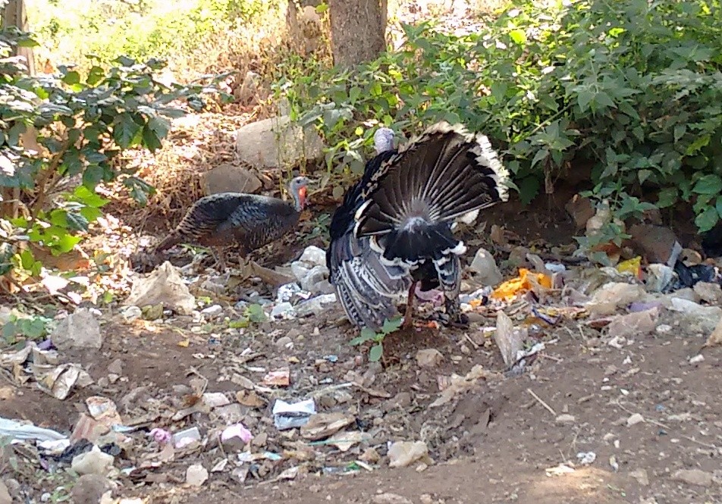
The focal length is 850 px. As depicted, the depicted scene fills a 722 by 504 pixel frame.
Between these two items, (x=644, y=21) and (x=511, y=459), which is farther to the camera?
(x=644, y=21)

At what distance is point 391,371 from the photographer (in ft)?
14.7

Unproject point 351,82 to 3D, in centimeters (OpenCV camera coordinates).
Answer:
(-8, -140, 703)

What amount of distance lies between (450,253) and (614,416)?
1.19m

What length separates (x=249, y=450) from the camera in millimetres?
3770

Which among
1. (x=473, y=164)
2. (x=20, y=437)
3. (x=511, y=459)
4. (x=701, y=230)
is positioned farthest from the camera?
(x=701, y=230)

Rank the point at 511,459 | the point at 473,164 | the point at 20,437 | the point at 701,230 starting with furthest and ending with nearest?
the point at 701,230 → the point at 473,164 → the point at 20,437 → the point at 511,459

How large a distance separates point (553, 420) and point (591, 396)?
23 centimetres

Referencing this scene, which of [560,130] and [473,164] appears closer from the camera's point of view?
[473,164]

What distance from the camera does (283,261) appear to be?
7324 mm

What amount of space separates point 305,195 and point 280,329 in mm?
2112

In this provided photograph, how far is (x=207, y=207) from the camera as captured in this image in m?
6.75

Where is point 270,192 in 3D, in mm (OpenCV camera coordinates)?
(-855, -558, 8039)

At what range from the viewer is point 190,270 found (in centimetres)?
712

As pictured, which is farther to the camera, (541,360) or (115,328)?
(115,328)

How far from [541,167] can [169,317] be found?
2.99 meters

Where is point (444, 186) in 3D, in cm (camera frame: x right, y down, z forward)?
(43, -34, 444)

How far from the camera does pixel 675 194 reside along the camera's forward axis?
5875mm

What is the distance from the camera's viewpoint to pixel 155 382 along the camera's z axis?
4387 mm

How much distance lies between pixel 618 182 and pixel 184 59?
596cm

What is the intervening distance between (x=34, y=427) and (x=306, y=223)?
3.97 metres

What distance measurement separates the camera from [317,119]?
6.76 m

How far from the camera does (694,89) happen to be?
16.7ft
